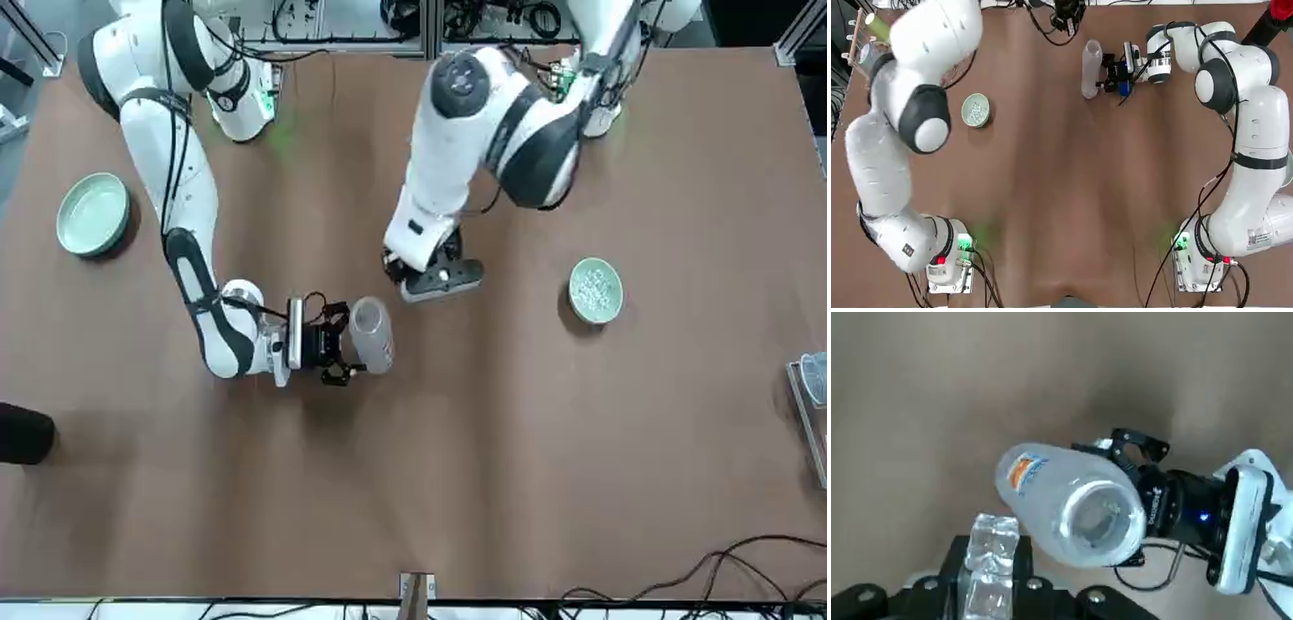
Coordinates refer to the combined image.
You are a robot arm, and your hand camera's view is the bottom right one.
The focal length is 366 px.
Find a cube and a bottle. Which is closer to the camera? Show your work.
Cube: pixel (989, 569), depth ≈ 13.8 cm
Bottle: pixel (1072, 505), depth ≈ 25.1 cm
Comparison: 13.8 < 25.1
Closer: cube
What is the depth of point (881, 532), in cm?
45.2
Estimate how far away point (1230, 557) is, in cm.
33.5
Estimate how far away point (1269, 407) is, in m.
0.56
